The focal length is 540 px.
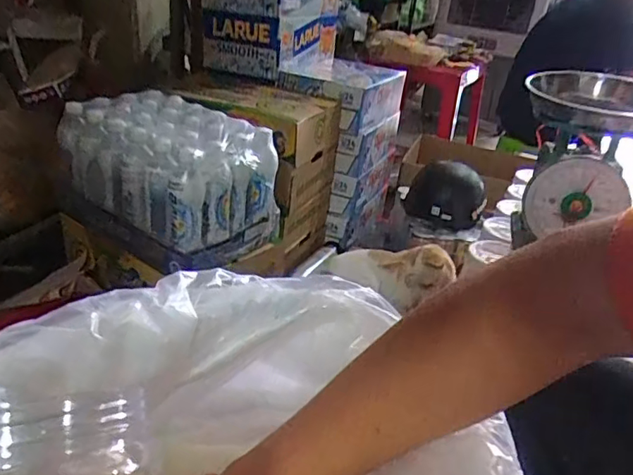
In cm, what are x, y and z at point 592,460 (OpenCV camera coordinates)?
(21.6, 17.5, 42.6)

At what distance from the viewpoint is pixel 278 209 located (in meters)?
1.113

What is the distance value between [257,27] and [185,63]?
17.60 inches

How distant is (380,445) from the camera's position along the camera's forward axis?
0.308m

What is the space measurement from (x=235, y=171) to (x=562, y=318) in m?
0.774

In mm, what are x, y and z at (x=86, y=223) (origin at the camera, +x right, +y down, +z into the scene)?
(-464, -29, 1097)

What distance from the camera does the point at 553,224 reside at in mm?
790

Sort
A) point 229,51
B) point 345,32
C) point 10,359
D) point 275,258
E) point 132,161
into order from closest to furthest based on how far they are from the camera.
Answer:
point 10,359 → point 132,161 → point 275,258 → point 229,51 → point 345,32

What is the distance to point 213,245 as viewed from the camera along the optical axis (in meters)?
0.993

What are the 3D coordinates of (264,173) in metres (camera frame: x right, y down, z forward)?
(-0.099, -0.124, 1.042)

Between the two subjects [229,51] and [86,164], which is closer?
[86,164]

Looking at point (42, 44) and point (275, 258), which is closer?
point (275, 258)

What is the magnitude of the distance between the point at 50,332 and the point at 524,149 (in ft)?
7.906

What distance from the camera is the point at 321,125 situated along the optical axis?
1232mm

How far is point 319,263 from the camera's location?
1.356 m

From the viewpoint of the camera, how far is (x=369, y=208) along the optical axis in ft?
5.383

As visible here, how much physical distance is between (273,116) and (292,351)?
85.0 centimetres

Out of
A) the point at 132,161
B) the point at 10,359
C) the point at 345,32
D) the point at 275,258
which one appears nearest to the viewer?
the point at 10,359

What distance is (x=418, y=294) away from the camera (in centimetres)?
122.5

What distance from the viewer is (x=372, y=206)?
65.53 inches

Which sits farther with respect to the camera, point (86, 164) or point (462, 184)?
point (462, 184)

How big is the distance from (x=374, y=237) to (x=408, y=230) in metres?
0.233

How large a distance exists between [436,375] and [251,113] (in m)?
0.976
